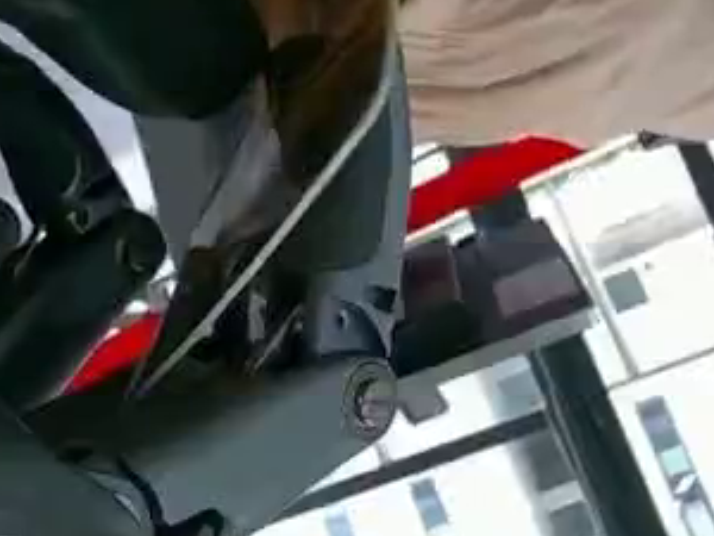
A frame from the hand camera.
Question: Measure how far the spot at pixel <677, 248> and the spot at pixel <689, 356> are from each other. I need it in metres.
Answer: I get 0.33 m.

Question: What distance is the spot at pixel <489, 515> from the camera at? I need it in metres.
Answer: I'd say 3.32 m.

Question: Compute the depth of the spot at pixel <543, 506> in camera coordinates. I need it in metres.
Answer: 3.27 m, roughly.

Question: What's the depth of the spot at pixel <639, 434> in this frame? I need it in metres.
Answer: The spot at pixel <639, 434> sits about 3.22 m away.

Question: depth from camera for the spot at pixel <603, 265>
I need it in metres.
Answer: Depth: 3.33 m.

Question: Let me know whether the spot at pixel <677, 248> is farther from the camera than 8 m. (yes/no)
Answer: No.

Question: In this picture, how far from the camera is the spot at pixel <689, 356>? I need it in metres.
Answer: Estimated at 3.19 m.

